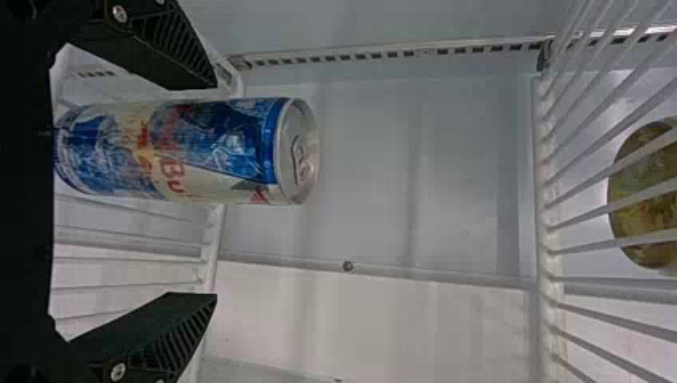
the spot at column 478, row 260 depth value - 29.1 cm.
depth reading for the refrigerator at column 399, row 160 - 32.4 cm.
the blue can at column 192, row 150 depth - 15.5 cm.
